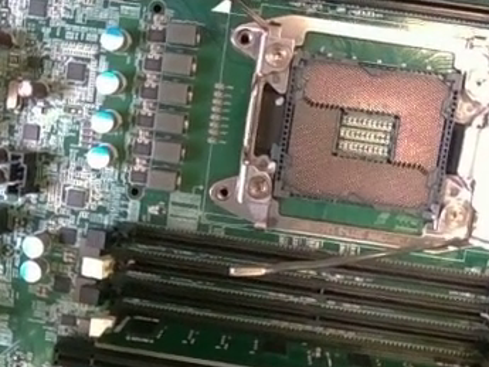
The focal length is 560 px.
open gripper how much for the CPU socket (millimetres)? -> about 59 millimeters
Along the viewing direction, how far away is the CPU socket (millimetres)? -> about 200 millimeters
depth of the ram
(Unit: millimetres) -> about 199 millimeters
